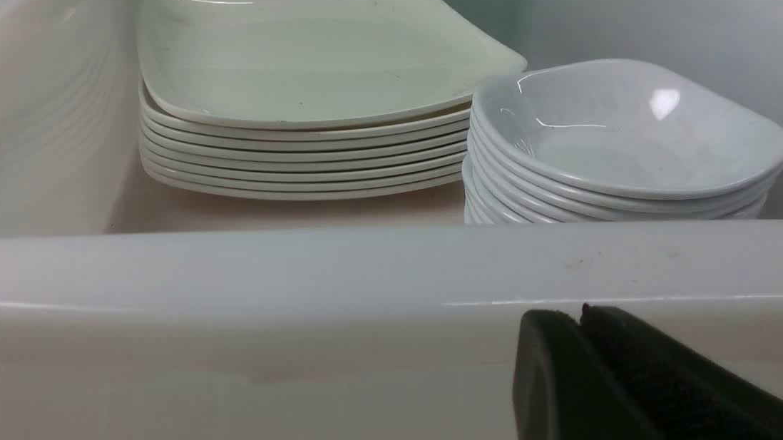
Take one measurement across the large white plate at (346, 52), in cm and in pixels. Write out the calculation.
Physical span ≈ 23.8 cm
Edges: (141, 66), (496, 40)
Apparent span = sqrt((496 - 141)^2 + (66 - 40)^2) = 356 px
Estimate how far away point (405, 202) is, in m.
0.406
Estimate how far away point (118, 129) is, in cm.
43.3
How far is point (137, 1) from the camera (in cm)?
51.0
